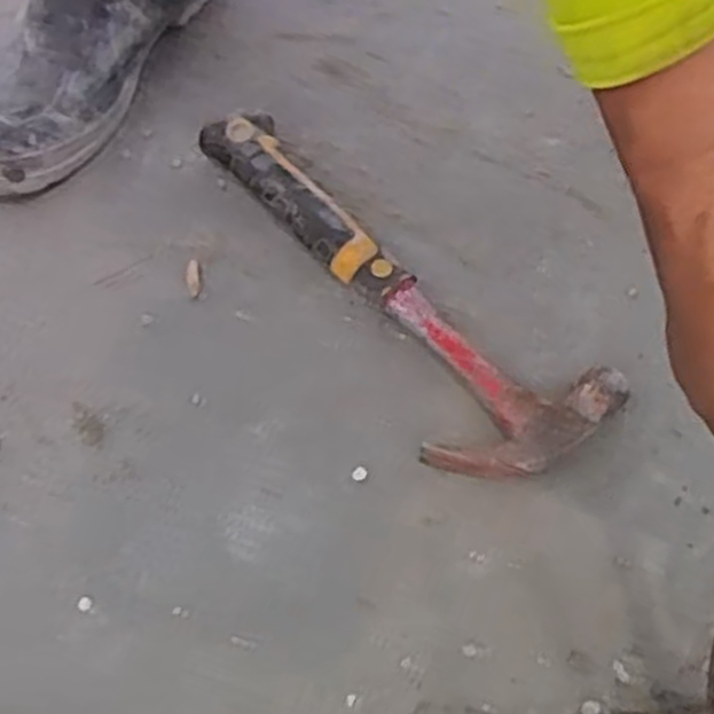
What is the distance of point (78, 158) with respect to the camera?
1.781 feet

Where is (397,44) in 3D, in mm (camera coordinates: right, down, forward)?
(26, -203, 586)

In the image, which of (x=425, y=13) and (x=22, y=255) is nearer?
(x=22, y=255)

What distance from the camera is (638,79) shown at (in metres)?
0.25

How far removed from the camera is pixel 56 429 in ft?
1.53

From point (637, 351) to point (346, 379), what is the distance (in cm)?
15.5

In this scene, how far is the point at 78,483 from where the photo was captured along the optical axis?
17.90 inches

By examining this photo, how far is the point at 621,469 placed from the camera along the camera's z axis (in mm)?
448

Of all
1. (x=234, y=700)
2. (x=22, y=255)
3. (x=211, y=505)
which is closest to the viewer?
(x=234, y=700)

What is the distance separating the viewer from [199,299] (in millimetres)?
503

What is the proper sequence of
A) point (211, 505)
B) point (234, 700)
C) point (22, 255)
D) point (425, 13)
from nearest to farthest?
point (234, 700), point (211, 505), point (22, 255), point (425, 13)

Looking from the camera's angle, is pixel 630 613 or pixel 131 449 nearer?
pixel 630 613

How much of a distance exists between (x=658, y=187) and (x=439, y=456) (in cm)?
21.4

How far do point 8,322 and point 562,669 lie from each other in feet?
1.12

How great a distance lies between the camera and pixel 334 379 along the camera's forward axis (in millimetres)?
480

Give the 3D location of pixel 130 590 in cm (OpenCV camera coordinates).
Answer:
(-10.7, 11.0, 42.8)

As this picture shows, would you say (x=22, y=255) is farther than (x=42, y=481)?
Yes

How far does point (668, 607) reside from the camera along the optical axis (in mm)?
418

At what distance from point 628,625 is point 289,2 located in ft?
1.49

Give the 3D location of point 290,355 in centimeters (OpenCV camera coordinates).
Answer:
(-3.6, -0.1, 48.9)

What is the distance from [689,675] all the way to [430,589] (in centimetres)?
11.9

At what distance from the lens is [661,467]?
450 mm

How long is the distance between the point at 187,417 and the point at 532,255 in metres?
0.21
